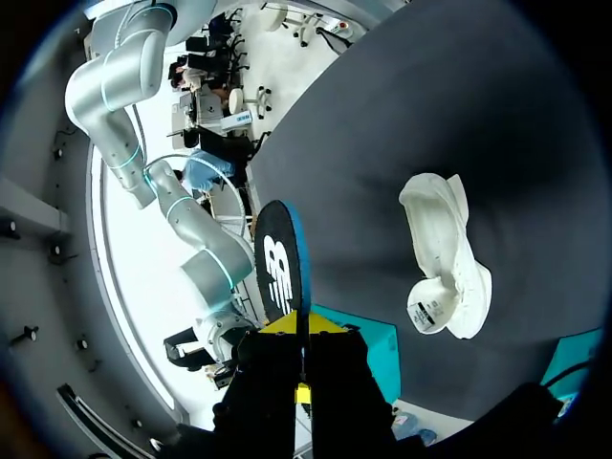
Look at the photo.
**Question:** Find the distance between the spot at <461, 239> and the camera. [m]
**Answer:** 0.20m

**Question:** What's the camera's distance to the spot at <218, 351> in m?
**Answer:** 0.26m

**Question:** So how far is the spot at <166, 114> from the spot at <298, 137> in m?
**Answer:** 3.66m

